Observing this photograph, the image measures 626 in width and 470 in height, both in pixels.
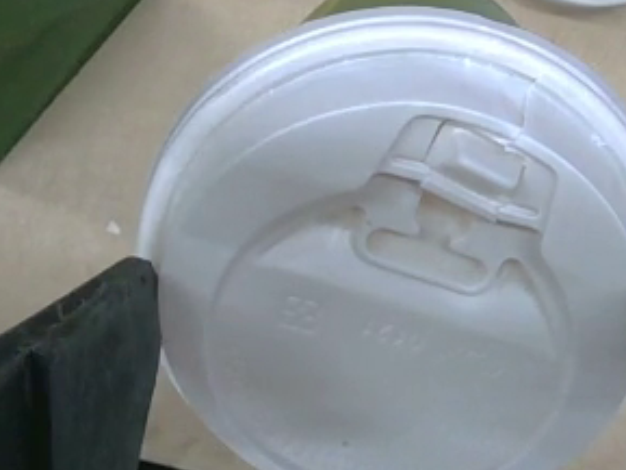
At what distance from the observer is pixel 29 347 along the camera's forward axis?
0.353ft

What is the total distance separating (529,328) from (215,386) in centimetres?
5.3

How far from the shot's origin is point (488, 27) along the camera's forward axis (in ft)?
0.450

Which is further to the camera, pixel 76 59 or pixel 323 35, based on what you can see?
pixel 76 59

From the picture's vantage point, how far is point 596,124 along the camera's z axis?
0.136m

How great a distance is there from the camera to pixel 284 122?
0.138 metres

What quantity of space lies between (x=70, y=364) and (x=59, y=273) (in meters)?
0.278

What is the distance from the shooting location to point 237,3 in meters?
0.337

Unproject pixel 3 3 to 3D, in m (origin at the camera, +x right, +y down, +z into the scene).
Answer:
(-0.076, -0.058, 0.240)

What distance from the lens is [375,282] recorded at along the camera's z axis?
14.7cm

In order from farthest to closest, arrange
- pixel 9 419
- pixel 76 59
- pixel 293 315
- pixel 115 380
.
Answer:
1. pixel 76 59
2. pixel 293 315
3. pixel 115 380
4. pixel 9 419

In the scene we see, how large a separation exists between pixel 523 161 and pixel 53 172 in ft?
0.873

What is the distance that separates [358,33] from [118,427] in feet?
0.211

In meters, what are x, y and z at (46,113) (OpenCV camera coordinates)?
(-0.098, -0.046, 0.359)

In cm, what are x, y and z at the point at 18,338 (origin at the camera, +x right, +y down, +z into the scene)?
(-3.4, 1.2, 11.4)

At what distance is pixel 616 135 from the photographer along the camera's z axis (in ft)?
0.450

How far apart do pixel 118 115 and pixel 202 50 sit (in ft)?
0.134

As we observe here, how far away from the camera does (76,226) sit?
0.373 metres

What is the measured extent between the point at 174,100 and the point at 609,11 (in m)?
0.161

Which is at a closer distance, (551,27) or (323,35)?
(323,35)

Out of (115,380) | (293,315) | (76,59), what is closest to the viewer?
(115,380)

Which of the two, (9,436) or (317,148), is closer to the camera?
(9,436)

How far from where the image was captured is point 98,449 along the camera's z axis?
0.399 ft
